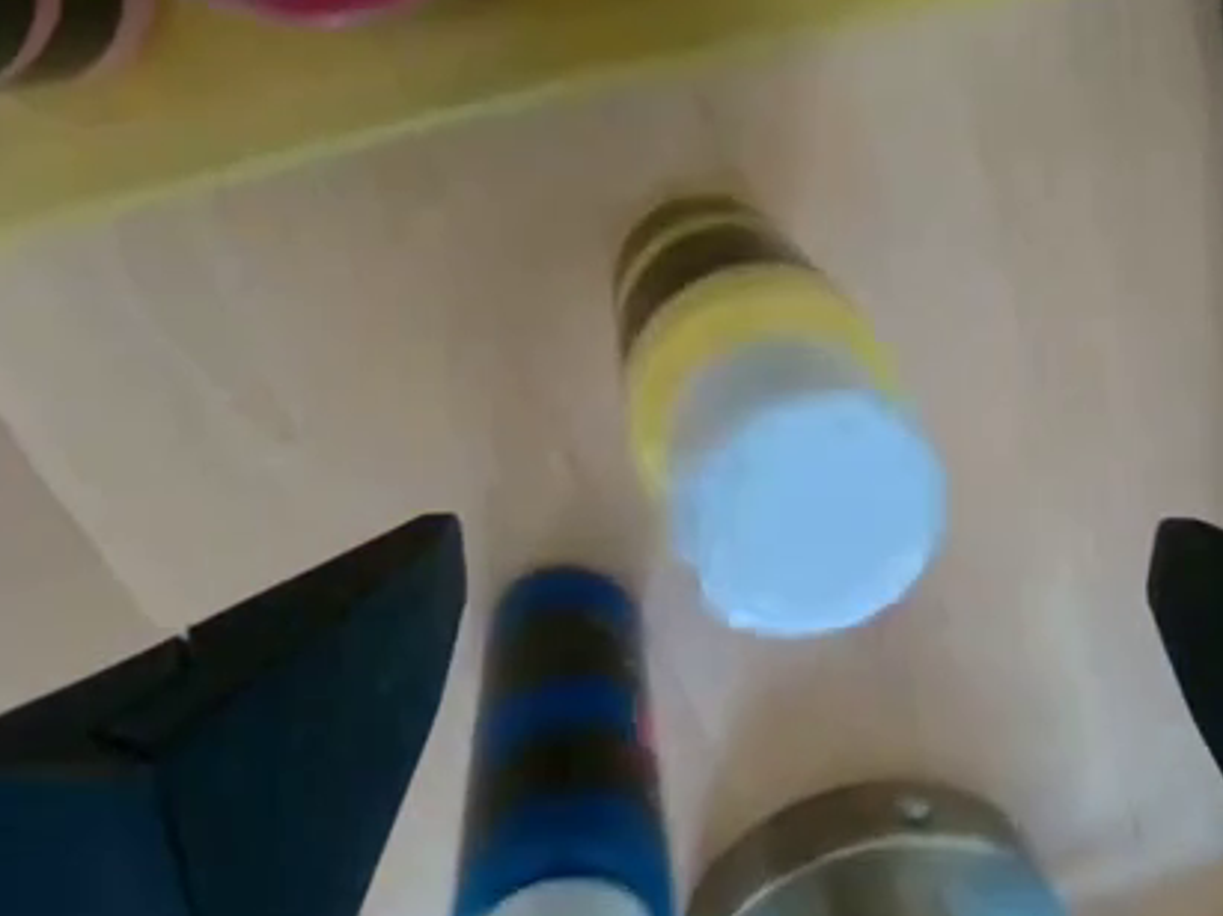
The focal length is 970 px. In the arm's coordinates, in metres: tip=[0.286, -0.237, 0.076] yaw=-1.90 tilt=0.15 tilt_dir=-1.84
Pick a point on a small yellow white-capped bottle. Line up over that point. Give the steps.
Small yellow white-capped bottle: pixel (787, 474)
Spot straight below the gripper: (821, 559)
Offset right in the image ≈ -0.006 m
Offset up in the image ≈ 0.016 m
Image right, in the arm's axes = (cos(yaw), sin(yaw)) = (cos(-1.90), sin(-1.90)) = (-0.323, -0.946)
Image up, in the arm's axes = (-sin(yaw), cos(yaw)) = (0.946, -0.323)
Move = offset right × image right + offset up × image up = -0.006 × (-0.323, -0.946) + 0.016 × (0.946, -0.323) = (0.017, 0.001) m
Goal = tip + move = (0.286, -0.237) + (0.017, 0.001) = (0.303, -0.236) m
Length of the move = √(0.017² + 0.001²) = 0.017 m
Lined up to begin with (within 0.02 m)? 0.017 < 0.02, so yes
